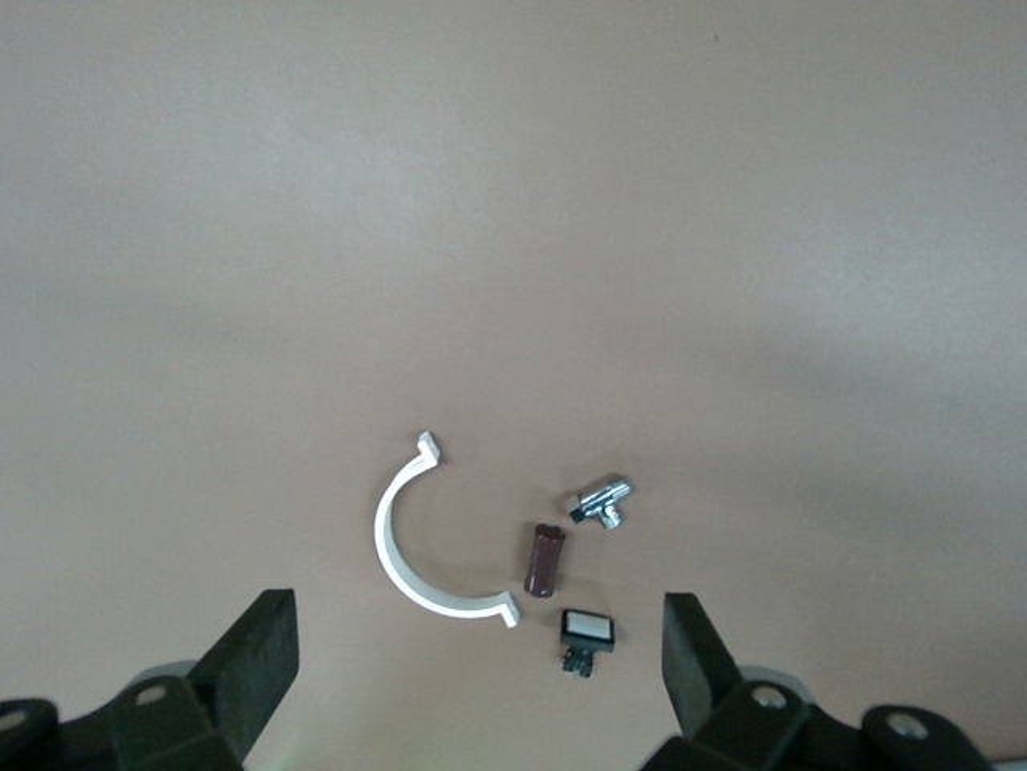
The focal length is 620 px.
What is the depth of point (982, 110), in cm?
47.9
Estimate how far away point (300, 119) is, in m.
0.518
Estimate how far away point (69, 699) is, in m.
0.666
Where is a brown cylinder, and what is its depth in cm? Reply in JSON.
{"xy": [548, 545], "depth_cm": 55.7}
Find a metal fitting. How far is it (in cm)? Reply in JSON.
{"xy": [594, 501], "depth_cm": 55.2}
